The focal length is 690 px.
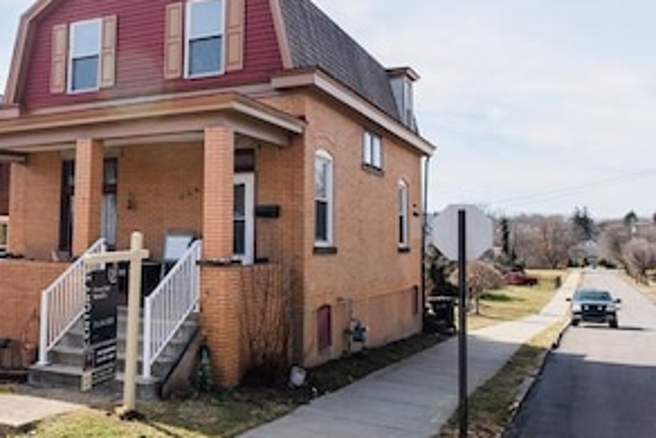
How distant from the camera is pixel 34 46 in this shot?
15.1 metres

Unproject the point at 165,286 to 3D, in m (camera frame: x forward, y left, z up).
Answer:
(9.68, 2.35, -0.97)

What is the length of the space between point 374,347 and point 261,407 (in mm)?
7477

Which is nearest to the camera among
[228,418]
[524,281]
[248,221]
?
[228,418]

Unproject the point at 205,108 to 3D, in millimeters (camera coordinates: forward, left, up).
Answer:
(10046, 1839, 1647)

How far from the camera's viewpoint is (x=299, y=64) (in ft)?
42.1

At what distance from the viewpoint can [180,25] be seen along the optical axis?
45.0 feet

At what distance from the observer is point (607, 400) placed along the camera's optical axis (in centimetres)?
1289

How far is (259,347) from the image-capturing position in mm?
10838

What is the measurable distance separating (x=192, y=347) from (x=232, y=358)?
0.66 m

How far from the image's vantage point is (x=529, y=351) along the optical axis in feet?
64.3

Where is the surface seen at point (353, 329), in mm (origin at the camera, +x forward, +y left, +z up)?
(14818, -456, -2274)

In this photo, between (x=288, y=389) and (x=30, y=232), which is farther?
(x=30, y=232)

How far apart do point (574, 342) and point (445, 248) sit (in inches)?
687

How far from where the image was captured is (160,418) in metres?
8.31

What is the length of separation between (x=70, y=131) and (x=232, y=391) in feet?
17.0

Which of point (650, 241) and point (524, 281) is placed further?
point (650, 241)

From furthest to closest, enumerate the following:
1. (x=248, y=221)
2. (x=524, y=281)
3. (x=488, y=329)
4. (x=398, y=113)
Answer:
1. (x=524, y=281)
2. (x=488, y=329)
3. (x=398, y=113)
4. (x=248, y=221)

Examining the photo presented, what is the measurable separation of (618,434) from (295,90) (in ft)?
23.6

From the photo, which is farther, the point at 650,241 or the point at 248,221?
the point at 650,241

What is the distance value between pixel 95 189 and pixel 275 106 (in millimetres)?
3646

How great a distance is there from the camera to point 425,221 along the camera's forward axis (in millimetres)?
24089

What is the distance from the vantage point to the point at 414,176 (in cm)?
2172
